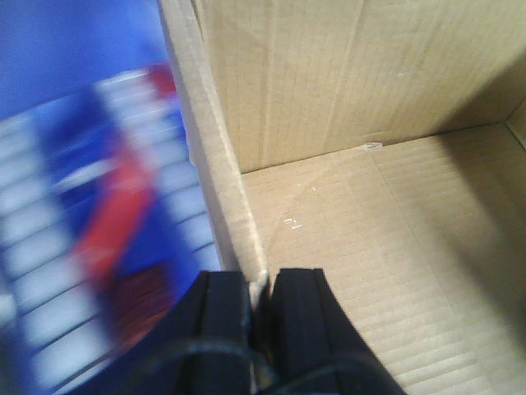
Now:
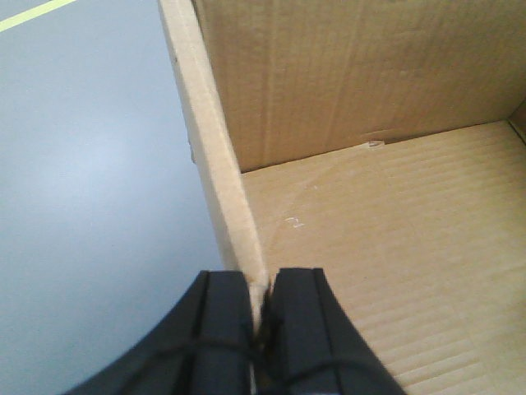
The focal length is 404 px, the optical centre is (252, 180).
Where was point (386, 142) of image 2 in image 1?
[384, 144]
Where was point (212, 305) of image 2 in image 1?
on the gripper
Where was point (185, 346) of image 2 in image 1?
on the gripper
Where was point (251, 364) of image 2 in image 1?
on the gripper
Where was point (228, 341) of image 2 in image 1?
on the gripper
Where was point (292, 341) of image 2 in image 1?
on the gripper
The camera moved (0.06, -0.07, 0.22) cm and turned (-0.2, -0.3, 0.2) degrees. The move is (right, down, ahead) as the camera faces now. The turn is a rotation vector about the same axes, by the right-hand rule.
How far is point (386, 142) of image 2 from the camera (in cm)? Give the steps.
In image 1: (384, 144)
Lens distortion: small
Corrected for the turn = (384, 144) rotated by (0.2, 0.3, -0.2) degrees = (386, 142)
Parallax in x = 386 - 386 = 0 px, too small to triangulate
Estimated depth ~ 37.4 cm
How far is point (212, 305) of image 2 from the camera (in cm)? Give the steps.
In image 1: it moves with the camera, so can't triangulate
Estimated depth ~ 9.2 cm
